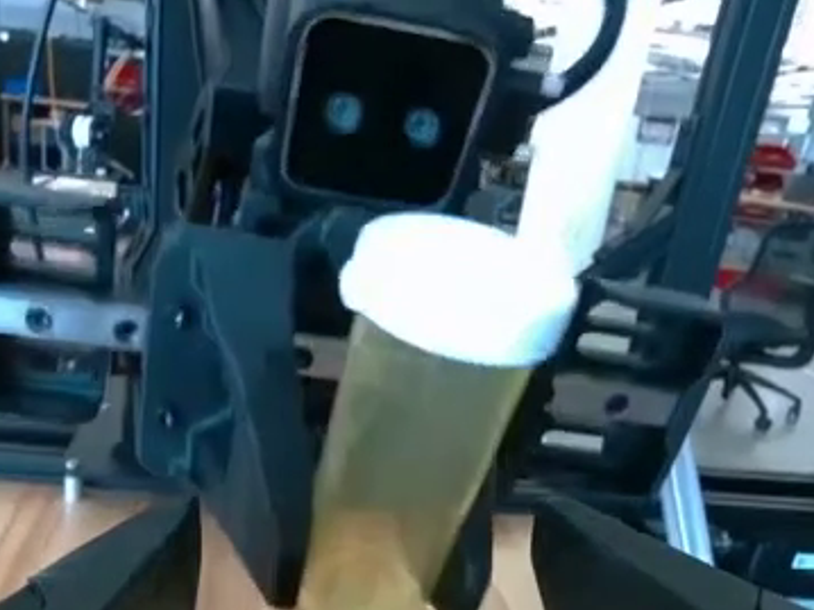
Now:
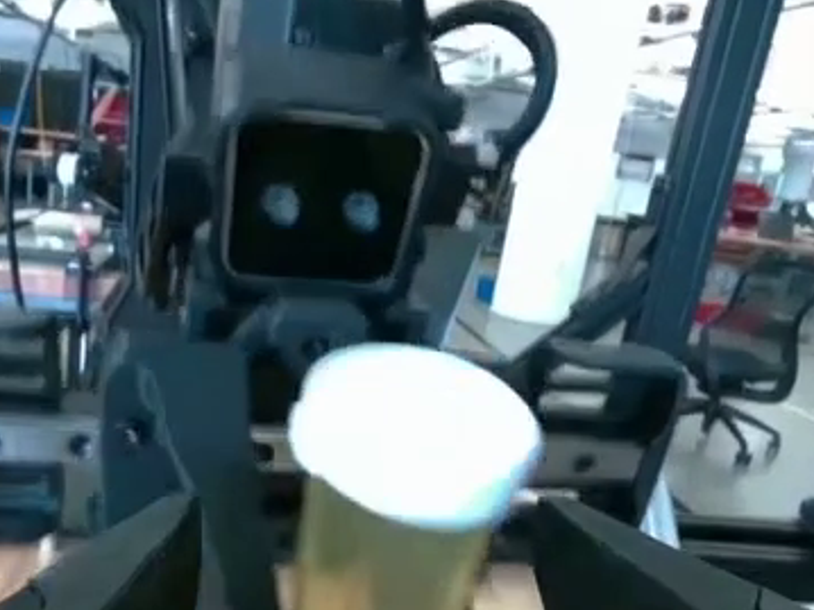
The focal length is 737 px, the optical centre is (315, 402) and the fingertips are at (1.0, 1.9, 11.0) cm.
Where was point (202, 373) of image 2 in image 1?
[254, 263]
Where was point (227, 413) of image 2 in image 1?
[275, 302]
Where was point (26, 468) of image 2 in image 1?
[73, 352]
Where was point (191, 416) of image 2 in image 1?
[239, 299]
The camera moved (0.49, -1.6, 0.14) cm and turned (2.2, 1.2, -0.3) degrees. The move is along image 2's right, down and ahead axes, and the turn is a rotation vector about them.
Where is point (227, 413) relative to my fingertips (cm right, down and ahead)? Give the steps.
Same point in image 1: (275, 302)
Lens distortion: small
Without the rotation = (275, 302) rotated by (-2.2, -1.2, 0.3) degrees = (260, 330)
Parallax in y = 330 − 413 = -83 px
Pixels from centre = 330 − 402 = -72 px
Depth = (focal length × move down − pixels from centre × move ahead) / parallax = (737 × (-1.6) − (-72) × 0.14) / (-83) = (-1179.2 − (-10.08)) / (-83) = -1169.12 / (-83) = 14.1 cm
Right of the camera = (x − centre x) × depth / focal length = (227 − 315) × 14.1 / 737 = -1.7 cm
Down from the camera = (y − centre y) × depth / focal length = (413 − 402) × 14.1 / 737 = 0.2 cm
Offset = (right, down, depth) − fingertips = (-1.7, 0.2, 14.1) − (1.0, 1.9, 11.0) = (-2.7, -1.7, 3.1) cm
If I closed now, would that point be between the fingertips? no
